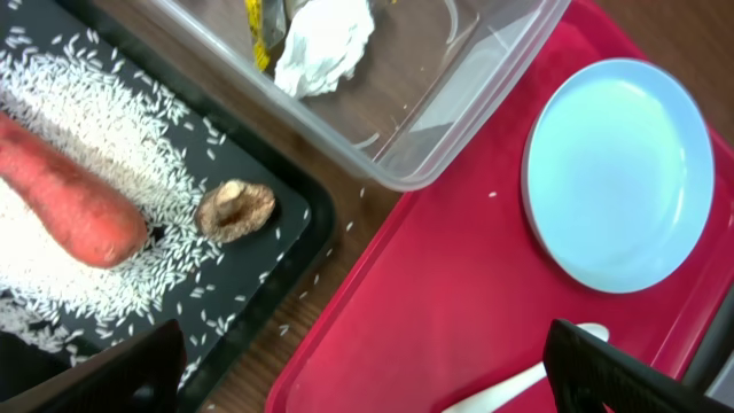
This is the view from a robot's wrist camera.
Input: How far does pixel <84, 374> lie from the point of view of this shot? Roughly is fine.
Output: 6 cm.
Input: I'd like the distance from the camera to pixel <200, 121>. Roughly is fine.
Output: 23 cm.
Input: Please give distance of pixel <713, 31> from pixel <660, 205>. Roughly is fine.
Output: 17 cm.
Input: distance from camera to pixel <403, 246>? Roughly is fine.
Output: 27 cm.
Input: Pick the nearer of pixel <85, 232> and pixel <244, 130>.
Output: Pixel <85, 232>.
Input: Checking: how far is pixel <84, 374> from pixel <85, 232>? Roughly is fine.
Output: 15 cm.
